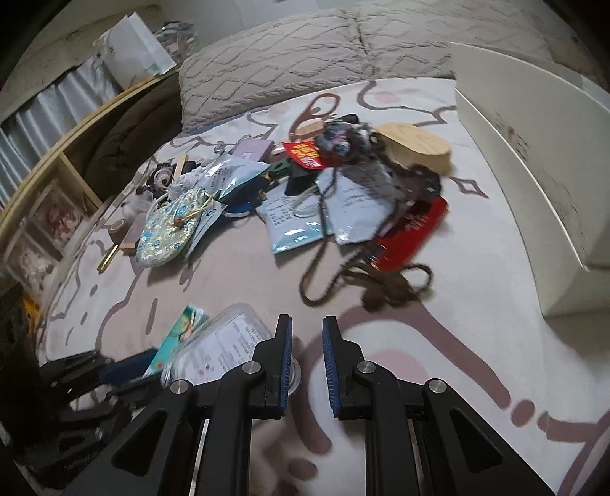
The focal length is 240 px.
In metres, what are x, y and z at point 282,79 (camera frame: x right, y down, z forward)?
(-0.069, -0.515, 0.513)

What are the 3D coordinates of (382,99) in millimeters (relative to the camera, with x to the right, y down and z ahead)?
(124, -270, 305)

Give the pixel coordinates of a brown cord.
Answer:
(366, 282)

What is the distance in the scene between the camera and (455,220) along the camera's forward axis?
0.14m

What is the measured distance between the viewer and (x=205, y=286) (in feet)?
0.59

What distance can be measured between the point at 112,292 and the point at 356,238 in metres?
0.31

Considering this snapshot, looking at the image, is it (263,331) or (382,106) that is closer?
(263,331)

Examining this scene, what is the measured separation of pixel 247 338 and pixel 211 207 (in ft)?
0.52

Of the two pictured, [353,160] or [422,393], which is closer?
[422,393]

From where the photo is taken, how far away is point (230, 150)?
1.059 feet

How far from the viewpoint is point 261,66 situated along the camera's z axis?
51.0cm

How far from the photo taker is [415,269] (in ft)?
0.42

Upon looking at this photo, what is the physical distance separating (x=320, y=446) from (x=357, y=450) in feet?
0.06

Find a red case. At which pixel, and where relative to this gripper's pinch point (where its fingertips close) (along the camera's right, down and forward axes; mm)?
(412, 233), offset (65, -55, 9)

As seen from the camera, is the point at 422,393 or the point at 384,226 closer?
the point at 422,393

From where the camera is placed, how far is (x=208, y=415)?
0.210 ft

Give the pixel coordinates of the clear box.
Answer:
(225, 343)

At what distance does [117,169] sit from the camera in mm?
486

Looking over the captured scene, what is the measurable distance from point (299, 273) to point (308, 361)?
0.195 feet

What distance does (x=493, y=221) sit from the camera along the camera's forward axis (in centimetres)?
13.0
